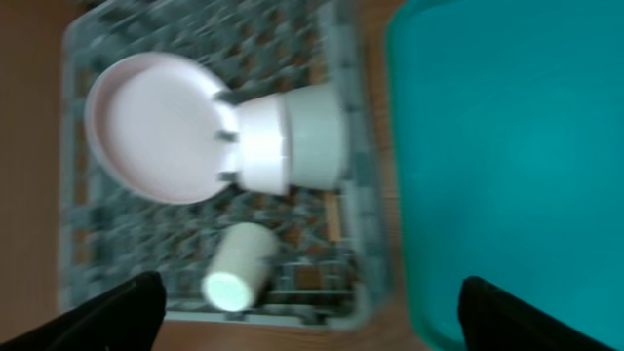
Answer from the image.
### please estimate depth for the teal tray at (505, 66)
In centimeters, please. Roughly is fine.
34 centimeters

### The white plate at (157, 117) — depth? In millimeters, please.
405 millimeters

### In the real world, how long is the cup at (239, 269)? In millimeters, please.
108 millimeters

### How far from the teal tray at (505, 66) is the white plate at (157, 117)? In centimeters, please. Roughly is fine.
42 centimeters

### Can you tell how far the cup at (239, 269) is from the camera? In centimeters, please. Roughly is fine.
36 centimeters

